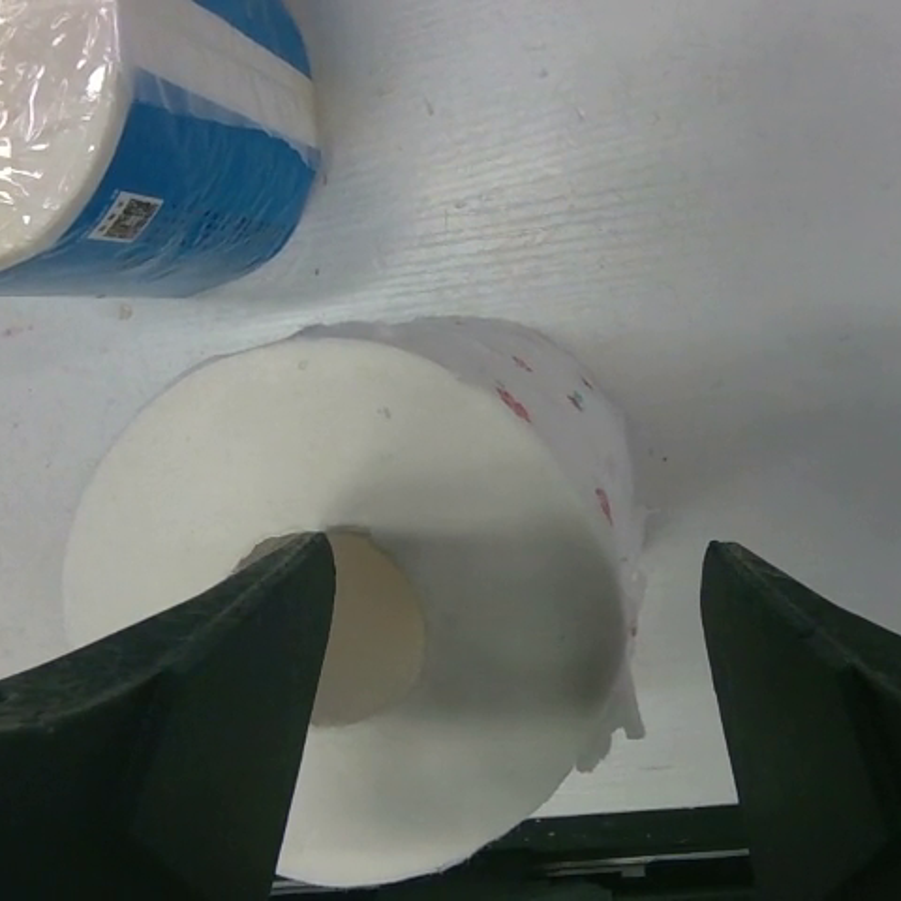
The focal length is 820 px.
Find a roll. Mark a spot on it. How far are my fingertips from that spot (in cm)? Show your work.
Where the fingertips would meet: at (514, 549), depth ≈ 14.9 cm
Roll: at (417, 440), depth ≈ 14.3 cm
Forward = object depth − fingertip depth = 14.3 − 14.9 = -0.6 cm
Right of the fingertips ≈ -1.7 cm
Down from the fingertips ≈ -2.0 cm
Distance = √(forward² + right² + down²) = √((-0.6)² + (-1.7)² + (-2.0)²) = 2.7 cm
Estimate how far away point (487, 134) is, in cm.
24.2
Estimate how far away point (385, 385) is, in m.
0.142
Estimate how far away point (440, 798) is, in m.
0.155
